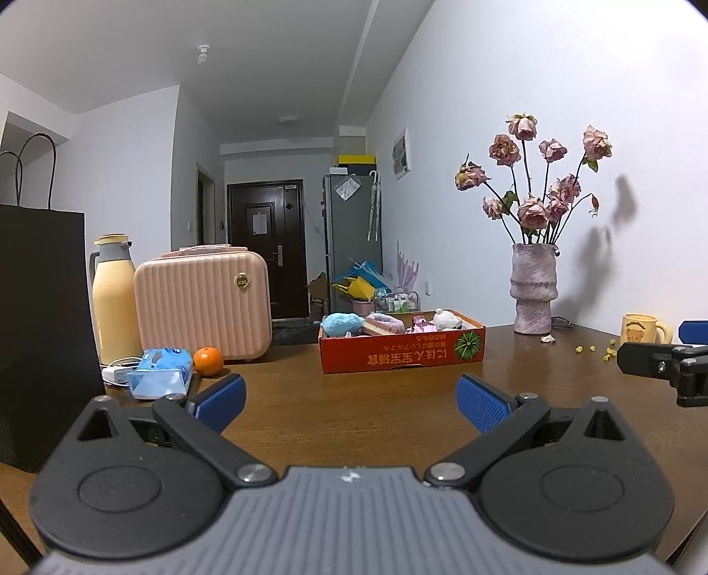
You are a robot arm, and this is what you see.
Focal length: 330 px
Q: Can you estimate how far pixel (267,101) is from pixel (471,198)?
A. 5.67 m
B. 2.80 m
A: B
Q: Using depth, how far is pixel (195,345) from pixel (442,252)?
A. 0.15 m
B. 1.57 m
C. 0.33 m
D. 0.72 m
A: B
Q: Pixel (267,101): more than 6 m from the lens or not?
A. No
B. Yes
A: A
